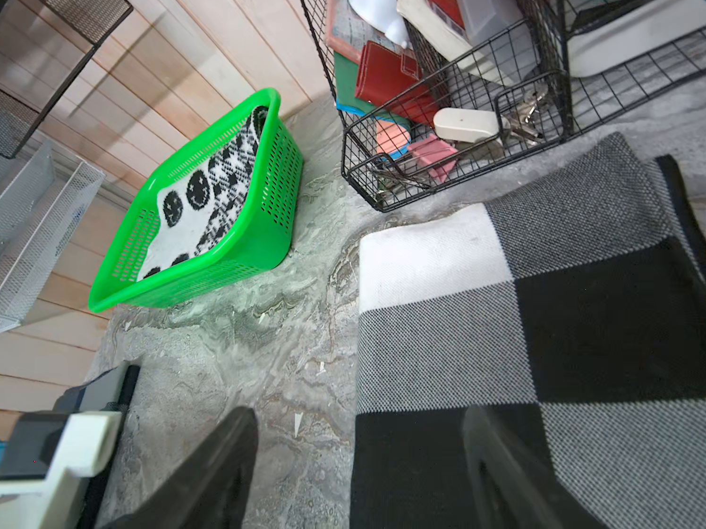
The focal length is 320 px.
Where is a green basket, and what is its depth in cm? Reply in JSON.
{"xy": [272, 194], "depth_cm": 39.6}
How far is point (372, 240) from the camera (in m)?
0.319
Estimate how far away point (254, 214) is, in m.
0.359
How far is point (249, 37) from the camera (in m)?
0.531
